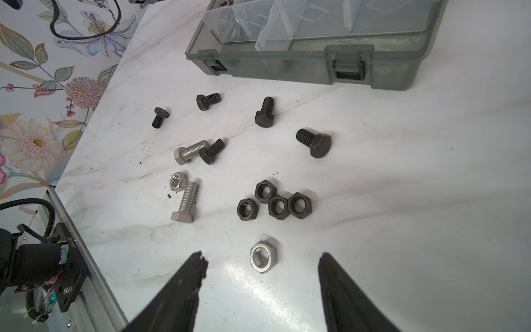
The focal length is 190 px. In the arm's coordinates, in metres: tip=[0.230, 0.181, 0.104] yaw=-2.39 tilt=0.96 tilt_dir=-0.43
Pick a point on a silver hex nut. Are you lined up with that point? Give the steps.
Silver hex nut: at (263, 256)
Spot straight below the gripper: (304, 251)
Offset right in the picture ≈ -0.043 m
Offset up in the picture ≈ -0.005 m
Picture right, in the arm's axes = (cos(yaw), sin(yaw)) = (cos(-2.39), sin(-2.39)) = (-0.731, -0.683)
Picture up, in the arm's axes = (-sin(yaw), cos(yaw)) = (0.683, -0.731)
Move = offset right × picture right + offset up × picture up = -0.043 × (-0.731, -0.683) + (-0.005) × (0.683, -0.731) = (0.028, 0.033) m
Goal = tip + move = (0.230, 0.181) + (0.028, 0.033) = (0.258, 0.214) m
Distance to move = √(0.028² + 0.033²) = 0.043 m
Lined up (within 0.02 m)? 0.043 ≥ 0.02, so no
